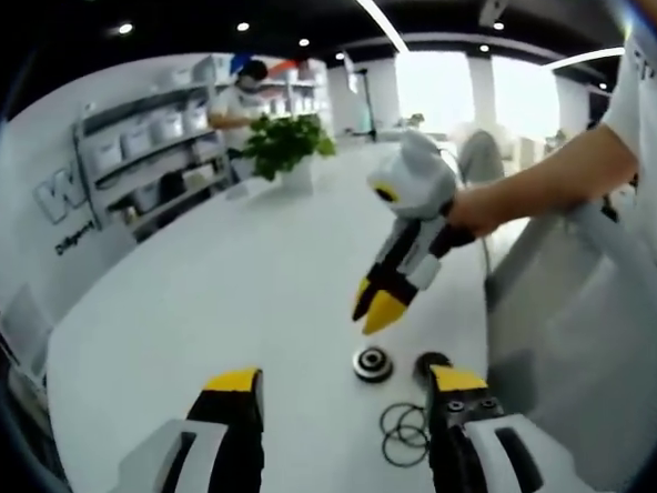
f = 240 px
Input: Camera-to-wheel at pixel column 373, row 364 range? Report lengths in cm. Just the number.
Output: 21.9
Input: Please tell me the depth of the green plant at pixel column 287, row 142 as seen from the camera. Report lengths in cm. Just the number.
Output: 75.6
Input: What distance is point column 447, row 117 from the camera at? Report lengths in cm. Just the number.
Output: 370.9
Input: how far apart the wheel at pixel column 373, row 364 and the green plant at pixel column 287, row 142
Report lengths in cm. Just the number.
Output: 74.6
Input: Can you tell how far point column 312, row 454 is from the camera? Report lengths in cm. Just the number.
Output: 15.8
